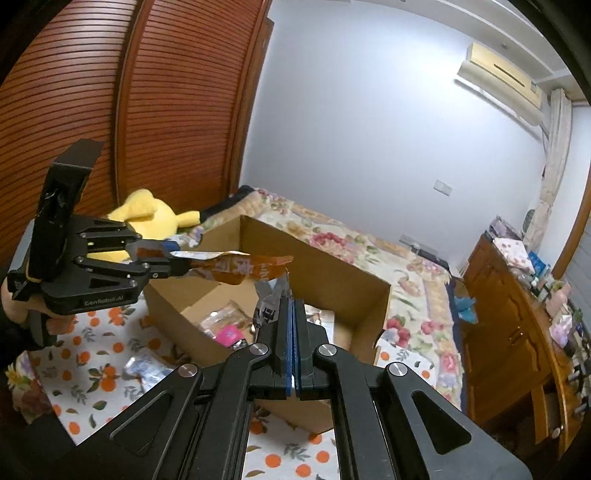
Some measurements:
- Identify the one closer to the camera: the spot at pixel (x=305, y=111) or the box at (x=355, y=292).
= box at (x=355, y=292)
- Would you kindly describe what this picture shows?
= A black gripper in the foreground faces an open cardboard box with packets in it on a floral-covered bed, while another hand-held gripper holds a shiny packet over the box in a bedroom.
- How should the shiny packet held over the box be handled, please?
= Grip it gently to avoid tearing it.
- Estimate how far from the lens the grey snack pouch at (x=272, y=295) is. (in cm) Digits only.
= 15.1
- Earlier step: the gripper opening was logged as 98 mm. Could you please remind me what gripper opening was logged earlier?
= 98 mm
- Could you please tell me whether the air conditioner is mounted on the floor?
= No, it's high on the wall.
